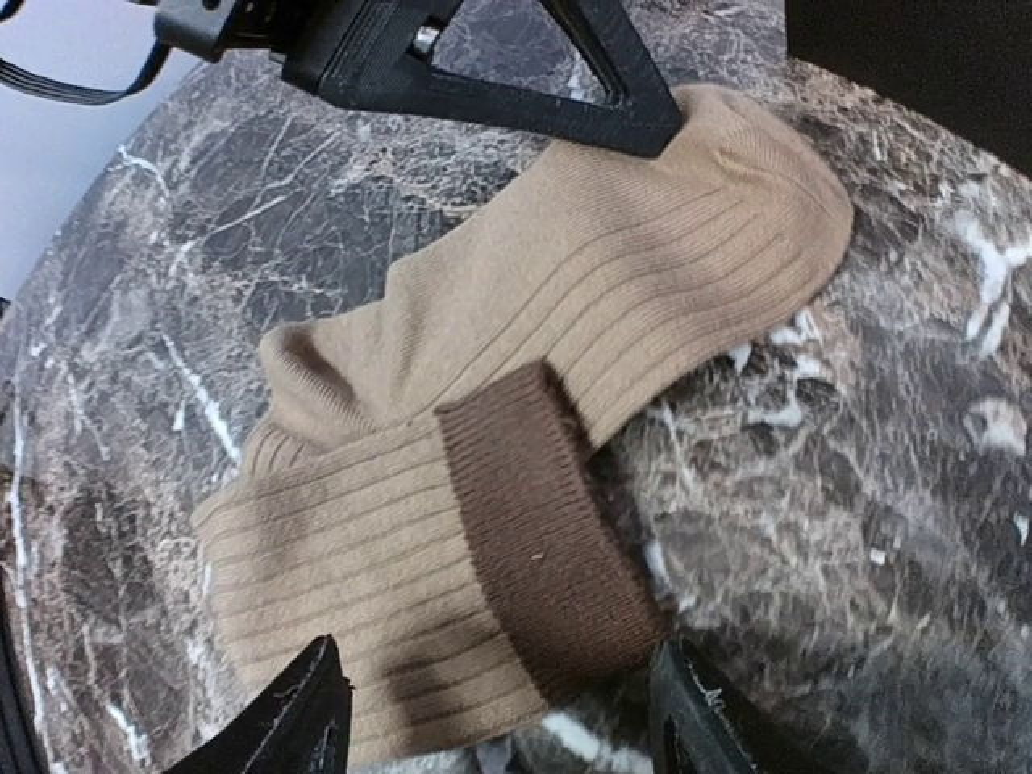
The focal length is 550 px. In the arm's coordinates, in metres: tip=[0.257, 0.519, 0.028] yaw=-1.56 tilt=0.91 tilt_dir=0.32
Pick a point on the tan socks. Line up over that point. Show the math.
Tan socks: at (532, 357)
Spot straight below the gripper: (518, 665)
Error right in the picture ≈ 0.006 m
Error up in the picture ≈ 0.065 m
Picture right, in the arm's axes = (cos(yaw), sin(yaw)) = (cos(-1.56), sin(-1.56)) = (0.011, -1.000)
Picture up, in the arm's axes = (-sin(yaw), cos(yaw)) = (1.000, 0.011)
Move = error right · picture right + error up · picture up = 0.006 · (0.011, -1.000) + 0.065 · (1.000, 0.011) = (0.065, -0.005) m
New position = tip + move = (0.257, 0.519) + (0.065, -0.005) = (0.322, 0.514) m
Distance to move = √(0.065² + (-0.005)²) = 0.065 m
Lined up before moving (within 0.02 m)? 0.065 ≥ 0.02, so no
